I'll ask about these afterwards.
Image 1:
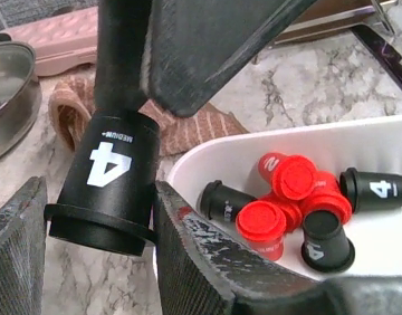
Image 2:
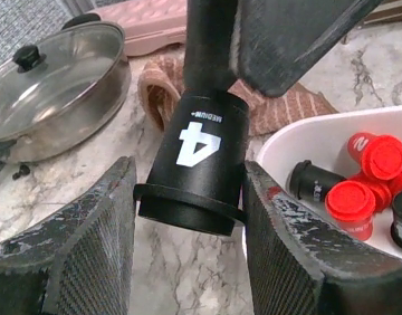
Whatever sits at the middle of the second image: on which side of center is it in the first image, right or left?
left
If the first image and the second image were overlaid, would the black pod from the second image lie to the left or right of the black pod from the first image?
right
